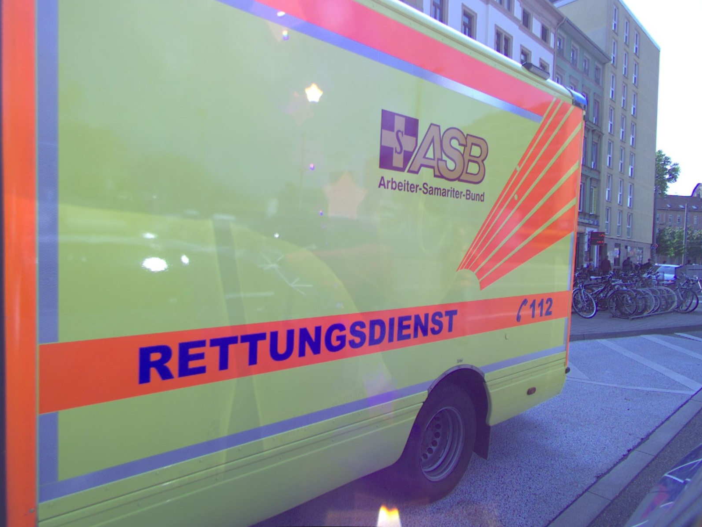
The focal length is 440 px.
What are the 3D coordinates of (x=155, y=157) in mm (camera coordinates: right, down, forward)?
(-677, -351, 1465)

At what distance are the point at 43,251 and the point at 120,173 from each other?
1.00 feet

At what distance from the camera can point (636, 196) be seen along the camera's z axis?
41935mm

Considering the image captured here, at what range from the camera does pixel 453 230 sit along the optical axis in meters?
2.52

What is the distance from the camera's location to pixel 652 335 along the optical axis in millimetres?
8459

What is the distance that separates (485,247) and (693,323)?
9.94 m

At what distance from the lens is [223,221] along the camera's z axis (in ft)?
4.52

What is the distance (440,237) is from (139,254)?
159 centimetres

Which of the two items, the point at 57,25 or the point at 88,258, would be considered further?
the point at 88,258

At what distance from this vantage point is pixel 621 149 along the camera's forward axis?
3841 cm

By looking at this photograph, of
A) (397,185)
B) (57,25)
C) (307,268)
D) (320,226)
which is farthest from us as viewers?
(397,185)

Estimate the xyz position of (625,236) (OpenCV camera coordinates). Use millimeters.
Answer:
(24256, -2324, 39902)

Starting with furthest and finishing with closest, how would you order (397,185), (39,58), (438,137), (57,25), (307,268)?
1. (438,137)
2. (397,185)
3. (307,268)
4. (39,58)
5. (57,25)

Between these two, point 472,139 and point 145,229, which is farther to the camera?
point 472,139

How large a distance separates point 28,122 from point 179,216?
0.51m

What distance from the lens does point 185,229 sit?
1.33 meters

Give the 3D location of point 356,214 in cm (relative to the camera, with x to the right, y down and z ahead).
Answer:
(2, -22, 206)

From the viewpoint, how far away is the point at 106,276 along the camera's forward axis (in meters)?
1.38

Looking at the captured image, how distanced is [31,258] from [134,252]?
0.27 meters

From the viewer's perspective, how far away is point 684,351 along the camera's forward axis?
24.1 feet

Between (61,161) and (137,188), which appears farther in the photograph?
(137,188)

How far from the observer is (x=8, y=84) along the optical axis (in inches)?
45.4

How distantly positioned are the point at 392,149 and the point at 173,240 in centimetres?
107
